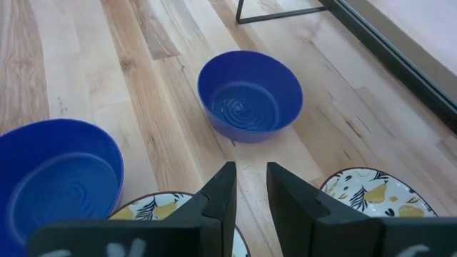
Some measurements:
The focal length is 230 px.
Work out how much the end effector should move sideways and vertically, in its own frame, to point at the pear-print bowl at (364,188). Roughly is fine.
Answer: It's 0.12 meters to the right and 0.07 meters down.
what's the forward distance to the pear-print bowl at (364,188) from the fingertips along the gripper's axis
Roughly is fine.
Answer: Around 0.09 meters forward.
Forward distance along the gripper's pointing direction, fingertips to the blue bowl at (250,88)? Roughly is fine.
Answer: 0.21 meters in the pointing direction.
